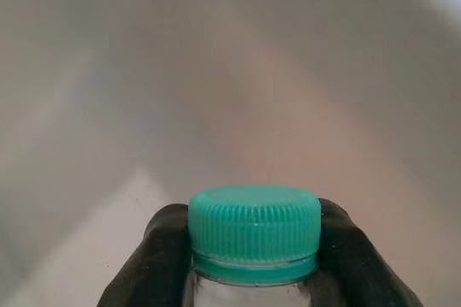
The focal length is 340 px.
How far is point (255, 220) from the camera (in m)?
0.067
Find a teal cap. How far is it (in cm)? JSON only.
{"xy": [255, 234], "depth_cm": 6.7}
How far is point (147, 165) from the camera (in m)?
0.181
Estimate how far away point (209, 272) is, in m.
0.074
